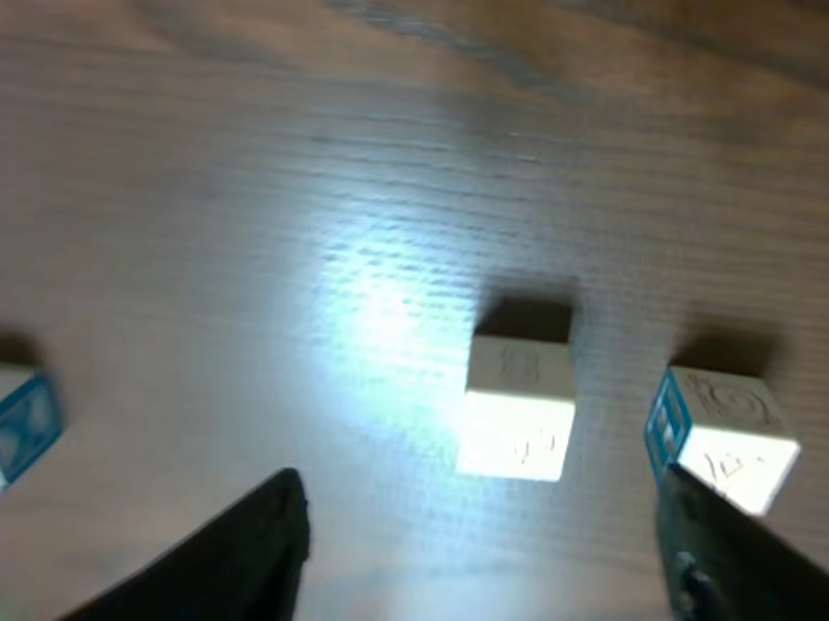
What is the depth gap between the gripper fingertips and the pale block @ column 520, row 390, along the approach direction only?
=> 57 millimeters
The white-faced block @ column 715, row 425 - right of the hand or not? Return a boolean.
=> True
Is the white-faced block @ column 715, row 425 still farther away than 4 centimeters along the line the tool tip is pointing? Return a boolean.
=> True
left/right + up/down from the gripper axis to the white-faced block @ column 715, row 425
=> Right: 67 millimeters, then down: 22 millimeters
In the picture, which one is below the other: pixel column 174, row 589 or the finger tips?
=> Pixel column 174, row 589
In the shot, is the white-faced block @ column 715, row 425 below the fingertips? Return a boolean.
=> False
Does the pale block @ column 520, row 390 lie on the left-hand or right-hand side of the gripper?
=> Right
